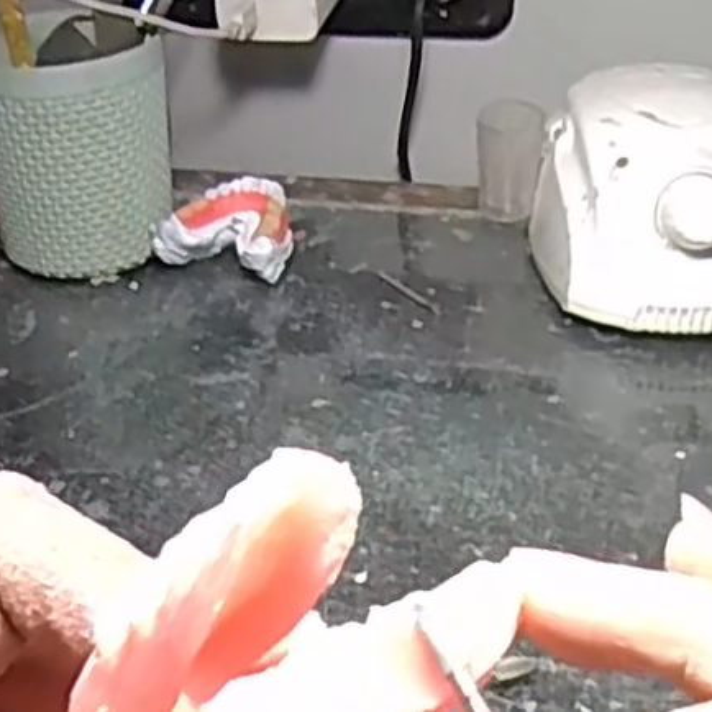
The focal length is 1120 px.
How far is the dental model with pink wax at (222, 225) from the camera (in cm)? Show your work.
Opposite edges: (152, 238), (294, 238)
Actual size ≈ 6.9 cm
Apparent size = 294 - 152 = 142 px
Depth = focal length * actual size / apparent size = 1120 * 6.9 / 142 = 54.4 cm
